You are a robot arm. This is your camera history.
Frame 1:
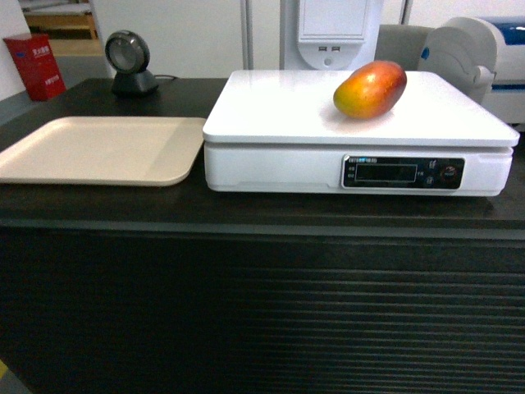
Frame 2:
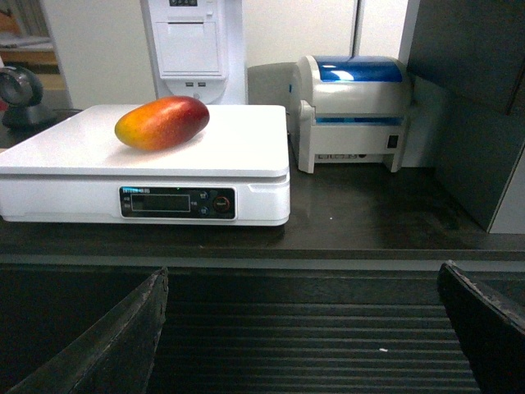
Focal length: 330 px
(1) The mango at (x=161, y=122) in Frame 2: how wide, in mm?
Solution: 57 mm
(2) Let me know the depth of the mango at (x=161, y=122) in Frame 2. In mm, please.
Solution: 377 mm
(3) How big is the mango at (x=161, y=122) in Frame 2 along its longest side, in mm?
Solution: 112 mm
